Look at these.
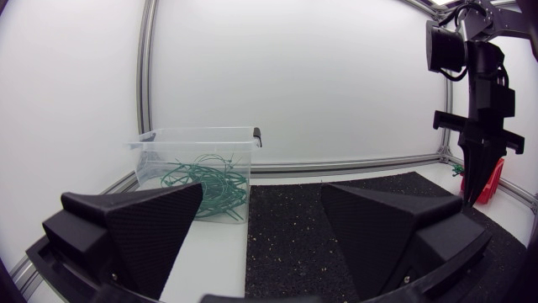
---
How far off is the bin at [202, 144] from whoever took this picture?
Around 30.5 cm.
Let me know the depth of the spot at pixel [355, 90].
Around 60.1 cm.
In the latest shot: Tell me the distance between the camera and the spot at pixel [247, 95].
Around 59.5 cm.
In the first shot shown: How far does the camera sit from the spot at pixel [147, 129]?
Around 57.1 cm.
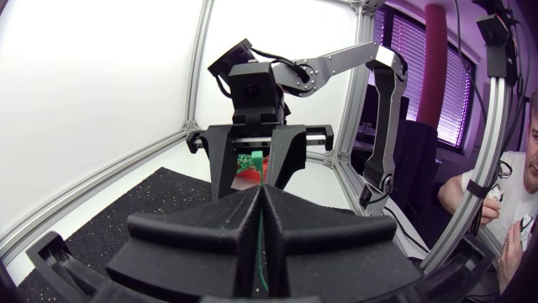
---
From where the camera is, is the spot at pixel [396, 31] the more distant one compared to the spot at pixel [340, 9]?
Yes.
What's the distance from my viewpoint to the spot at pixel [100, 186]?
Around 35.6 cm.
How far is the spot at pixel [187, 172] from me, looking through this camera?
Around 56.2 cm.
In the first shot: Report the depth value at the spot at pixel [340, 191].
Around 8.3 cm.
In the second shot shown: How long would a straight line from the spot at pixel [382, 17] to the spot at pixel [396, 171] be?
Around 237.2 cm.
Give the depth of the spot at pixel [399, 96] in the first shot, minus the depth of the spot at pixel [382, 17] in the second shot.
-131.5 cm.
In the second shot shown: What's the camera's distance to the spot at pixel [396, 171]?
Around 90.9 cm.
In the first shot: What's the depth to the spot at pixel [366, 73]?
Around 59.0 cm.
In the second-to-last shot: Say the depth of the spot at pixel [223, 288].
Around 19.9 cm.
